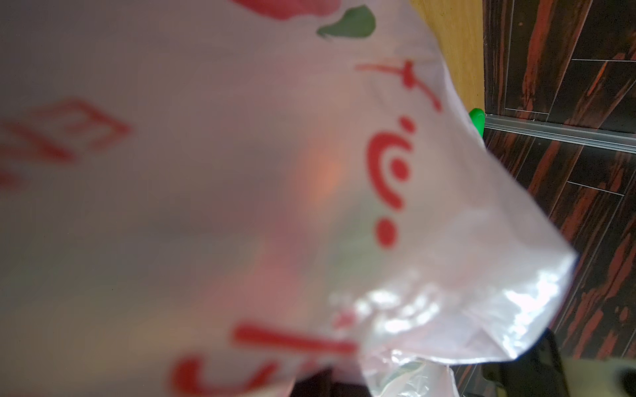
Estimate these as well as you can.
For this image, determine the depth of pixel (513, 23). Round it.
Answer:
46 cm
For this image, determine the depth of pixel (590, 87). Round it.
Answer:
51 cm
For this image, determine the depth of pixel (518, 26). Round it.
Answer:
46 cm
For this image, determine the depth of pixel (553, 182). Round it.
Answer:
67 cm
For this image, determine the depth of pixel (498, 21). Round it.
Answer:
47 cm
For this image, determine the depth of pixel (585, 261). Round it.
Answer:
60 cm
